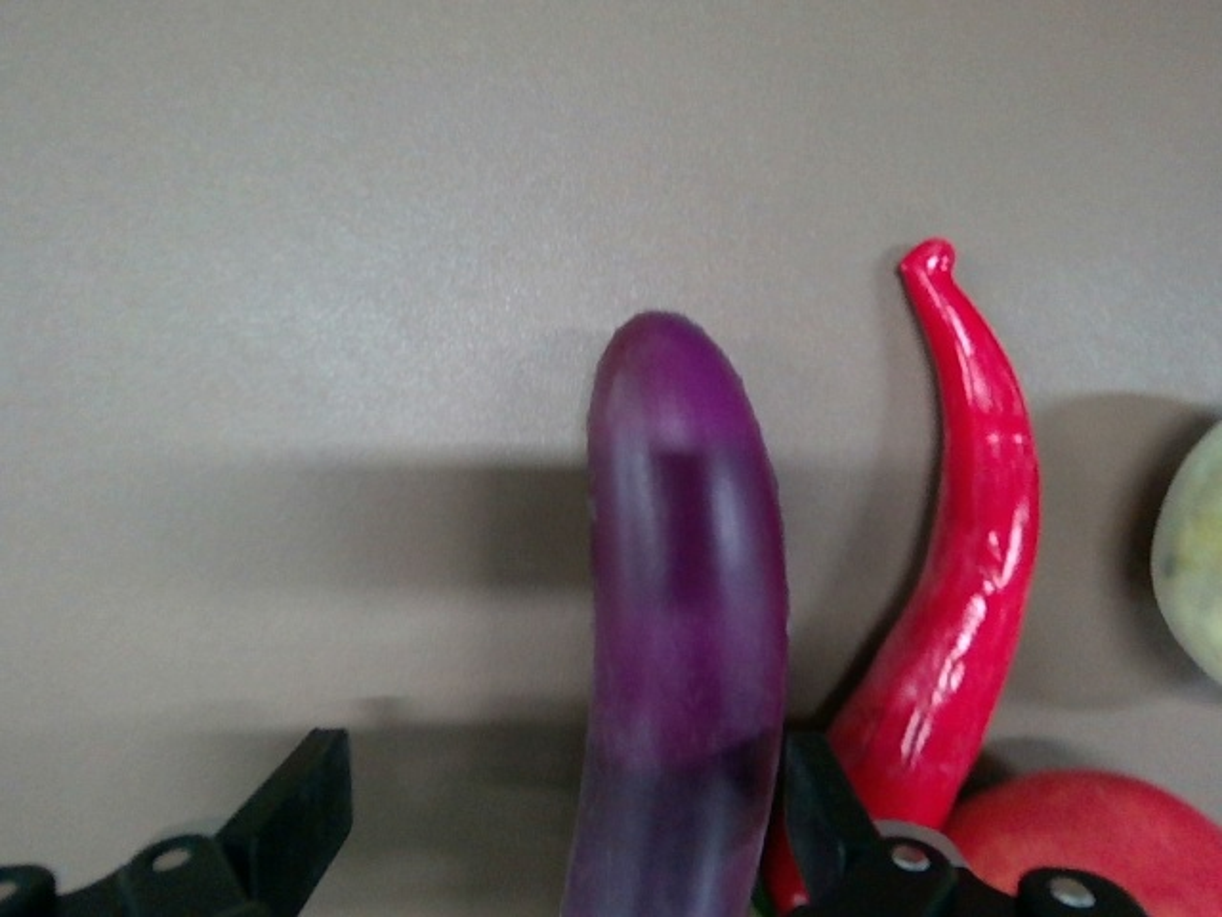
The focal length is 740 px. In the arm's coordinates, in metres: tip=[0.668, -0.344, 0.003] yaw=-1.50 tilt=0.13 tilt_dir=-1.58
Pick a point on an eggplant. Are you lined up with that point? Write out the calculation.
Eggplant: at (684, 526)
Going straight down, the gripper lands at: (570, 746)
Gap right in the image: about 0.021 m
Gap up in the image: about 0.053 m
Image right, in the arm's axes = (cos(yaw), sin(yaw)) = (cos(-1.50), sin(-1.50)) = (0.071, -0.997)
Image up, in the arm's axes = (-sin(yaw), cos(yaw)) = (0.997, 0.071)
Move = gap right * image right + gap up * image up = 0.021 * (0.071, -0.997) + 0.053 * (0.997, 0.071) = (0.054, -0.017) m
Target = tip + move = (0.668, -0.344) + (0.054, -0.017) = (0.722, -0.361) m
Length of the move = sqrt(0.054^2 + (-0.017)^2) = 0.057 m
Lined up (within 0.02 m)? 0.057 >= 0.02, so no
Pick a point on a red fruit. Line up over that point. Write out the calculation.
Red fruit: at (1114, 826)
Going straight down, the gripper lands at: (570, 746)
Gap right in the image: about 0.112 m
Gap up in the image: about -0.015 m
Image right, in the arm's axes = (cos(yaw), sin(yaw)) = (cos(-1.50), sin(-1.50)) = (0.071, -0.997)
Image up, in the arm's axes = (-sin(yaw), cos(yaw)) = (0.997, 0.071)
Move = gap right * image right + gap up * image up = 0.112 * (0.071, -0.997) + (-0.015) * (0.997, 0.071) = (-0.007, -0.113) m
Target = tip + move = (0.668, -0.344) + (-0.007, -0.113) = (0.661, -0.457) m
Length of the move = sqrt((-0.007)^2 + (-0.113)^2) = 0.113 m
Lined up to begin with (within 0.02 m)? 0.113 >= 0.02, so no
